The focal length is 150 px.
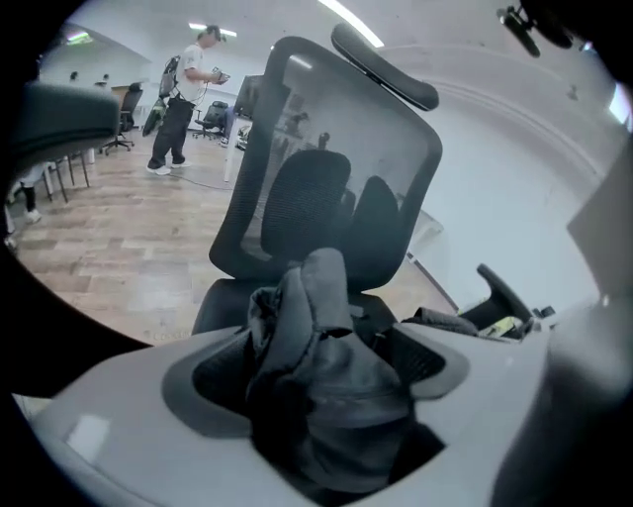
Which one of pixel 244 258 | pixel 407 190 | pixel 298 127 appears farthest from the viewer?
pixel 407 190

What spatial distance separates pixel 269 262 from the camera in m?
0.296

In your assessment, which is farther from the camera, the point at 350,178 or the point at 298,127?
the point at 350,178

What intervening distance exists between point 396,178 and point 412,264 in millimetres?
2214

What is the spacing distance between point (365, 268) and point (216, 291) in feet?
1.145

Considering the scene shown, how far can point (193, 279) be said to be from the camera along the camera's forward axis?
0.624 metres

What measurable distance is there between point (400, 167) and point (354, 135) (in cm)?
14.8

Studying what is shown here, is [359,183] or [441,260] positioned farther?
[441,260]

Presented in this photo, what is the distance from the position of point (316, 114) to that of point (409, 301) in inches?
63.85

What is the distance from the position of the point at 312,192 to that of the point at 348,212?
0.301ft

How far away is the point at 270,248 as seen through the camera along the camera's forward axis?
0.282 meters

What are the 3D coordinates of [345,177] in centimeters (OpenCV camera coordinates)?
(5.3, -14.9, 28.0)

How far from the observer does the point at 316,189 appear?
10.51 inches

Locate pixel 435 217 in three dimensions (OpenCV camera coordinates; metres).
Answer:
(1.819, -0.539, 1.968)

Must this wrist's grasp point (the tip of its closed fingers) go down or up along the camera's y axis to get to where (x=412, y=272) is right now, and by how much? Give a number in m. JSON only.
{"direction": "down", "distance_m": 0.240}

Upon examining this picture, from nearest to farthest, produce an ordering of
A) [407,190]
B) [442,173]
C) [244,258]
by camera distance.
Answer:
[244,258] → [407,190] → [442,173]

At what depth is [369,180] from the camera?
0.988 feet

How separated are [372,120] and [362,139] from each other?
0.200 feet

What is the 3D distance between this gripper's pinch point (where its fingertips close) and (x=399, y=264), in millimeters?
380

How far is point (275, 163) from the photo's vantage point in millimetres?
225

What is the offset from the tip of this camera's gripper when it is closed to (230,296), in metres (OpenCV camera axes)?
(-0.176, 0.032, 0.144)

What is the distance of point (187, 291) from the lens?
56.9 cm

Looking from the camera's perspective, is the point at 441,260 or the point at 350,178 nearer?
the point at 350,178

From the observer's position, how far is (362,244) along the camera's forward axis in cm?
35.1

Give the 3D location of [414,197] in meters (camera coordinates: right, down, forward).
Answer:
(0.263, -0.150, 0.359)

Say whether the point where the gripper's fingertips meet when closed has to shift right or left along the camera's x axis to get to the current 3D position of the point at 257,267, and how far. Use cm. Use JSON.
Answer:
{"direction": "left", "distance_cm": 13.5}

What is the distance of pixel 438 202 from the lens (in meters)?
1.922
